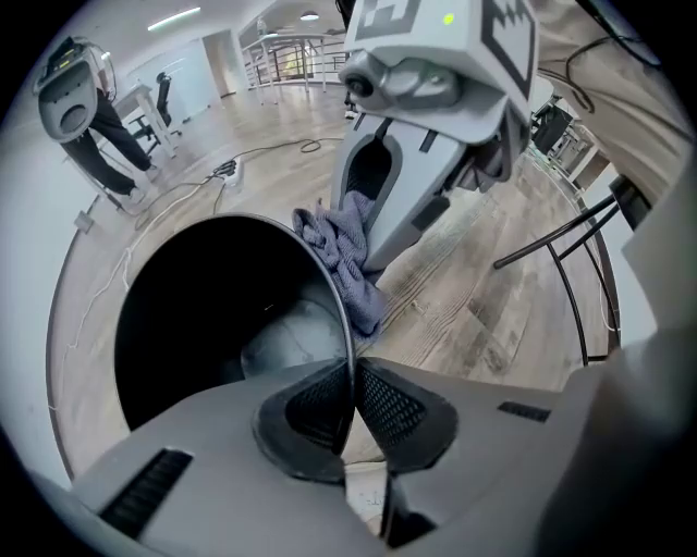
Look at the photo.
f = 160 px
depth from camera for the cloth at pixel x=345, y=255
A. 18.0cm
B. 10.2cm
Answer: B
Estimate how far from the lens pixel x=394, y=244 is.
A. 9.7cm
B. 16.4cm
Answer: A
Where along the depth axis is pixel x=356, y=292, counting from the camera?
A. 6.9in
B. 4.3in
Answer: B
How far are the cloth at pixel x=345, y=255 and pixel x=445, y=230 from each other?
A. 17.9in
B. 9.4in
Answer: A
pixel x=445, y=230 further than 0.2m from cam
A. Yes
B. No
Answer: A
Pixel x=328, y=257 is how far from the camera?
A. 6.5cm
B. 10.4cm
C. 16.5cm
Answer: B
